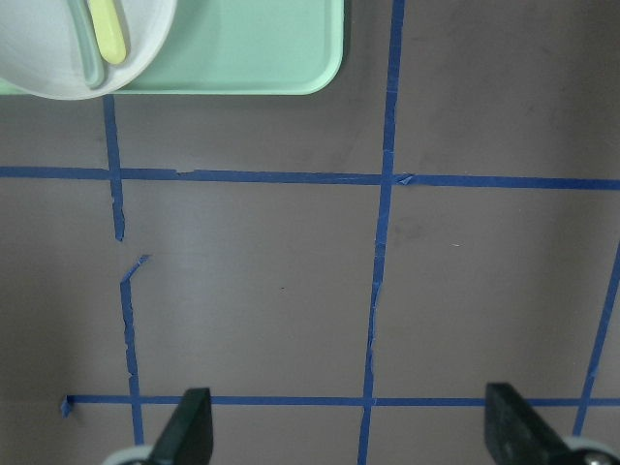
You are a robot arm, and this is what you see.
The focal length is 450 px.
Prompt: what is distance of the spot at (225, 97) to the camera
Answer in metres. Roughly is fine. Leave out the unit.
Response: 0.38

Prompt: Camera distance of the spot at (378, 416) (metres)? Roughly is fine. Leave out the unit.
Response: 0.48

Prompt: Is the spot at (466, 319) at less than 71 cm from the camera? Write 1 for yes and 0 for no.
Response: 1

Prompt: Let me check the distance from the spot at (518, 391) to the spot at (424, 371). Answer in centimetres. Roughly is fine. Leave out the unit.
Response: 11

